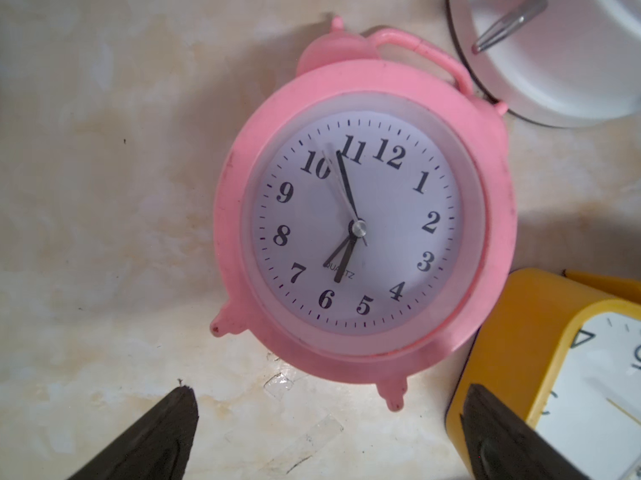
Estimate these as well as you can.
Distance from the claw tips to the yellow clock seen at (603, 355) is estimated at 0.112 metres.
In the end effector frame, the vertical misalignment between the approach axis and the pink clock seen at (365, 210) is 0.049 metres up.
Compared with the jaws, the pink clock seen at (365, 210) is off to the right.
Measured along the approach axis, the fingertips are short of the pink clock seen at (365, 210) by 0.041 metres.
